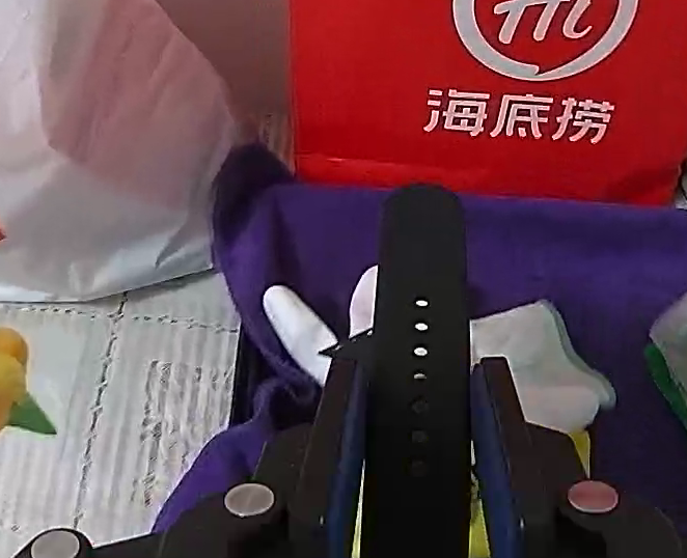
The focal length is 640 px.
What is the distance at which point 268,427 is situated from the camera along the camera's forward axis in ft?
0.824

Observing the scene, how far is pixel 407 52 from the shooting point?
10.88 inches

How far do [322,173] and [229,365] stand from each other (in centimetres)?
11.3

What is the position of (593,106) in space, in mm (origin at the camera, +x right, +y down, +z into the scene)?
(124, -85, 293)

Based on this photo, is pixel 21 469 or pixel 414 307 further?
pixel 21 469

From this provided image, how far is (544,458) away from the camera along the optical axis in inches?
3.40

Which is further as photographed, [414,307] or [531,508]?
[414,307]

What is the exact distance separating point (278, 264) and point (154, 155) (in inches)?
3.33

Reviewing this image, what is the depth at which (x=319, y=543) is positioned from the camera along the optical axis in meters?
0.074

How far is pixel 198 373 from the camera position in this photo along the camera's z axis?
0.311 metres

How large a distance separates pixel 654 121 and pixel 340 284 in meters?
0.188

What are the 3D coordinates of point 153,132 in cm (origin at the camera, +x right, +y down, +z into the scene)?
(-8.4, -6.2, 26.5)

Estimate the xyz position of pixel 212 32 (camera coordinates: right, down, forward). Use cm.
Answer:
(-8.8, -15.7, 38.6)

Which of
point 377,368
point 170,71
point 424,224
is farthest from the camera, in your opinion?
point 170,71

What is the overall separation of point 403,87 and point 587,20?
0.093 meters

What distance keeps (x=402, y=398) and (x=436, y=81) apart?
0.205 meters

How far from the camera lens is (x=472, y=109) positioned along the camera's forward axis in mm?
299

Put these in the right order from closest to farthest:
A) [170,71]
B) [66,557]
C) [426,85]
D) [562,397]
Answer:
[66,557]
[562,397]
[170,71]
[426,85]

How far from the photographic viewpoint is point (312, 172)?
341mm

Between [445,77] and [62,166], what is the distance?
0.575 ft

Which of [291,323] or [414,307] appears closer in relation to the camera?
[414,307]

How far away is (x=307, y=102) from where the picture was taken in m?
0.306

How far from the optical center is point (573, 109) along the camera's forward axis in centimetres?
29.5
